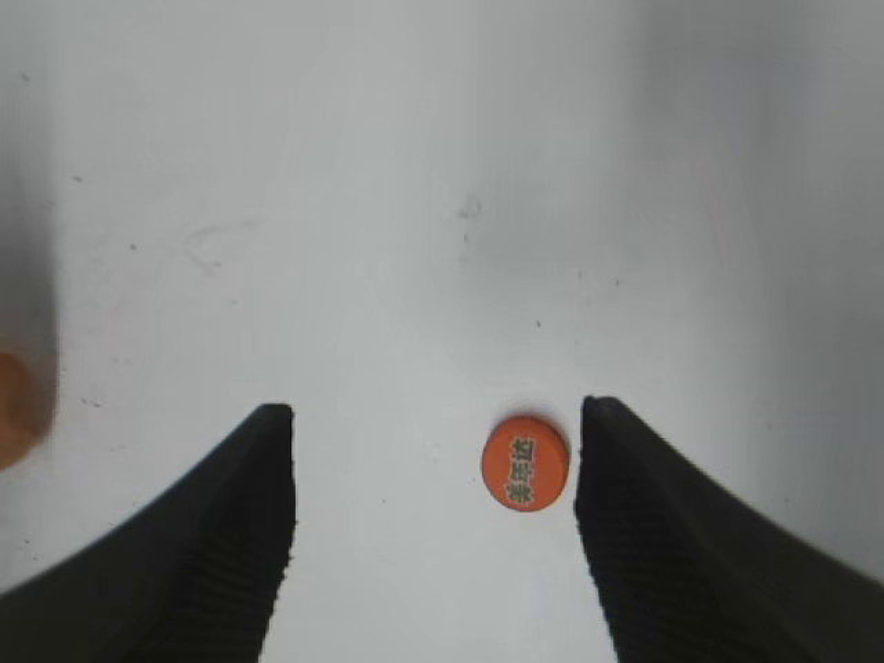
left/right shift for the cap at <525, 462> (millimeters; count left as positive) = -32
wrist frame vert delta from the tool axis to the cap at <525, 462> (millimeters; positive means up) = -73
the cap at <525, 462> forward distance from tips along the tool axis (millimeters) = 91
